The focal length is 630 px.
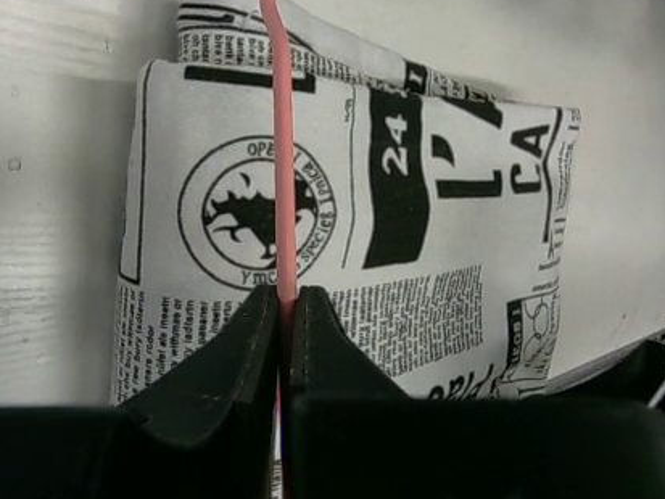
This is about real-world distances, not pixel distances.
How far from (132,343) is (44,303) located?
0.031 metres

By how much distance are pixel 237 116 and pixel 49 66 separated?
57 millimetres

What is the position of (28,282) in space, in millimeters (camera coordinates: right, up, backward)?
(-91, -10, -185)

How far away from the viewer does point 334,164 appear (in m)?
0.209

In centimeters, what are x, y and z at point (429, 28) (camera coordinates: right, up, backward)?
(4.7, 10.9, -30.7)

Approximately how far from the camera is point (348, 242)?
21.9 cm

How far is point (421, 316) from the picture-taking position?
259 mm

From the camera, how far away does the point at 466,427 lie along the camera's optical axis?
0.110 ft

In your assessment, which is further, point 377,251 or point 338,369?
point 377,251

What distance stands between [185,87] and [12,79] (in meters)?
0.049

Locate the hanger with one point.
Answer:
[285, 158]

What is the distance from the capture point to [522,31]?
1.224 ft

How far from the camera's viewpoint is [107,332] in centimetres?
20.7

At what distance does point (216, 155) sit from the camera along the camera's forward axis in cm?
18.0

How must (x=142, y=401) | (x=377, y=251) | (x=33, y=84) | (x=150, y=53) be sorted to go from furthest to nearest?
1. (x=377, y=251)
2. (x=150, y=53)
3. (x=33, y=84)
4. (x=142, y=401)

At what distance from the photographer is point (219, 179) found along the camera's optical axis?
0.181 meters

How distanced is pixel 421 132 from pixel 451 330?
0.090 meters

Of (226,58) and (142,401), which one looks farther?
(226,58)
